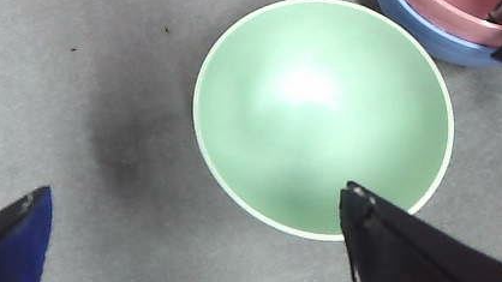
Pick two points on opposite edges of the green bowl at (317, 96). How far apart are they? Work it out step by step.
True size ≈ 15.0 cm
Edges: (205, 159), (438, 73)
Apparent size = √((438 − 205)² + (159 − 73)²) = 248 px
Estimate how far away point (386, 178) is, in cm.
33.6
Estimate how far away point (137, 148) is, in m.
0.394
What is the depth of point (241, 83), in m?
0.378
